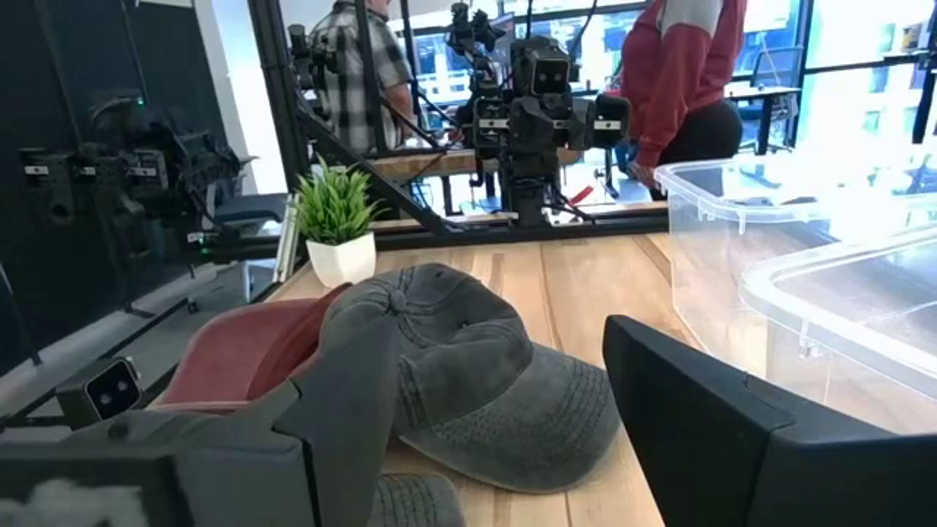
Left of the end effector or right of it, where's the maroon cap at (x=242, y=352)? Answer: left
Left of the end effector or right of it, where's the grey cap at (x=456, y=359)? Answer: left
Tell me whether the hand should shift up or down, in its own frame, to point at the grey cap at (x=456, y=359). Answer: down
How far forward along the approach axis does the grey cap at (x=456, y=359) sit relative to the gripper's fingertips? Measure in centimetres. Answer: approx. 17.7 cm
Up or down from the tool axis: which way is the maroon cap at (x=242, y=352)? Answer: down
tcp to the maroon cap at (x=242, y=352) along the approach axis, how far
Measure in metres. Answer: approx. 0.300 m
